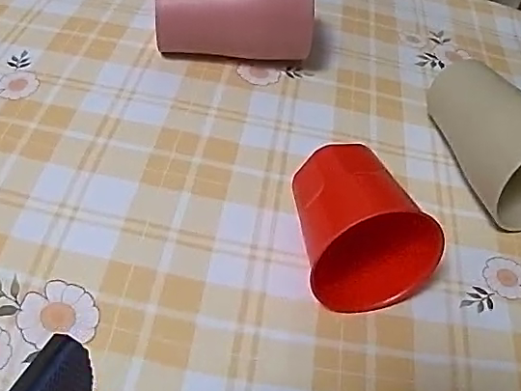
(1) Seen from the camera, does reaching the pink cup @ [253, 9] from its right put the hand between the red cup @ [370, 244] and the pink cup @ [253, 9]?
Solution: Yes.
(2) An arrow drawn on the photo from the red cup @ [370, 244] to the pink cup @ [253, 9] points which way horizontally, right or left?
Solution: Left.
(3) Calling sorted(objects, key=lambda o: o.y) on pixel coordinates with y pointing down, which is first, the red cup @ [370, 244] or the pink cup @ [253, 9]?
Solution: The pink cup.
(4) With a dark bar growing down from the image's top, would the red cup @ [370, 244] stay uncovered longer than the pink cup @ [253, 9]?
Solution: Yes.
